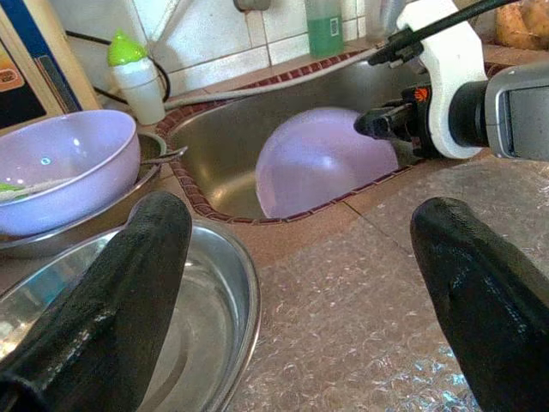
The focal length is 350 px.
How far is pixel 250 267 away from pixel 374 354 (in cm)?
7.4

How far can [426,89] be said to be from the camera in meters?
0.26

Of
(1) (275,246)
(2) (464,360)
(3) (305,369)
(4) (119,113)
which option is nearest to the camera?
(2) (464,360)

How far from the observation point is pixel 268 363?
0.557 ft

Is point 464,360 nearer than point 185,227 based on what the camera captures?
Yes

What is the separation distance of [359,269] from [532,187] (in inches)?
5.42

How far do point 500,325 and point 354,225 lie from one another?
174mm

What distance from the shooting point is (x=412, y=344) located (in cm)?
16.5

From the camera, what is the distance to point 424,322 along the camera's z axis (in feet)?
0.56

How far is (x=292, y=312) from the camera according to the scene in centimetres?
19.0

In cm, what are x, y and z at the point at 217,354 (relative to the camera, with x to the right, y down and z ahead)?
(-2.9, 7.4, 17.1)

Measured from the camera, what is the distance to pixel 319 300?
0.19 m

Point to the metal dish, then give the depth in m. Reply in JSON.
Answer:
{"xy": [214, 318], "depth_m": 0.188}

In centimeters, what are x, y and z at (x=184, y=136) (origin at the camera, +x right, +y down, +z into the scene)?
(-13.0, -9.7, 48.3)

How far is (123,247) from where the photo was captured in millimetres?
71

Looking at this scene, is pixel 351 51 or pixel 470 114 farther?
pixel 351 51

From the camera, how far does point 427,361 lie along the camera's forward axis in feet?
0.52
